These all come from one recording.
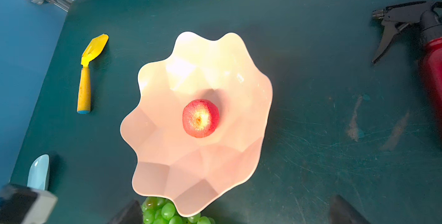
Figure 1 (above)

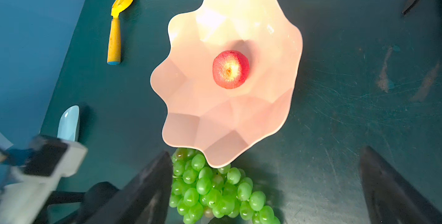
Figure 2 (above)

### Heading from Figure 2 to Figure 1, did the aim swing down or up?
Up.

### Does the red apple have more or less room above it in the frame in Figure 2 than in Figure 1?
Less.

